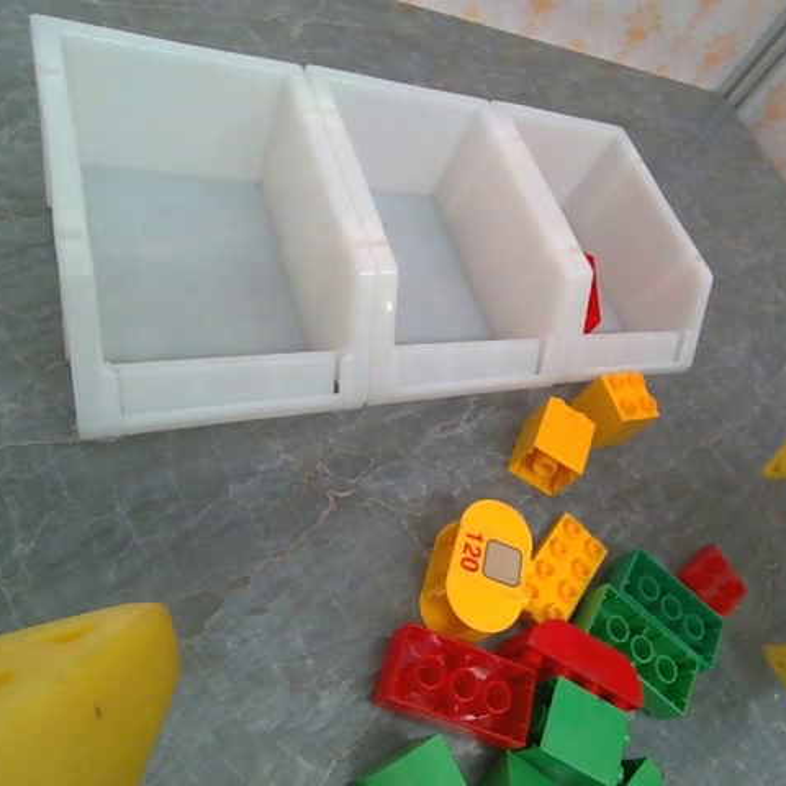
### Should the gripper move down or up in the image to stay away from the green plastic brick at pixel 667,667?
Up.

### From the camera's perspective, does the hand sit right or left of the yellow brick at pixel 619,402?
Left.

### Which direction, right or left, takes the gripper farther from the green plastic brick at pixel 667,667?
Left.

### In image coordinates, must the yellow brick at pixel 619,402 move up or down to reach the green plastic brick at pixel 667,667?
Down.

